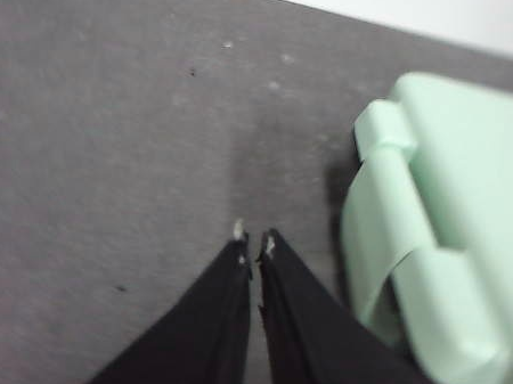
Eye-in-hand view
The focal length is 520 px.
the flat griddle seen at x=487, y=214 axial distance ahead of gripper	8.6cm
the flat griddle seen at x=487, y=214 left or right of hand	Right
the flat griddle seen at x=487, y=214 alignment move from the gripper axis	Right 10.1cm / down 4.6cm
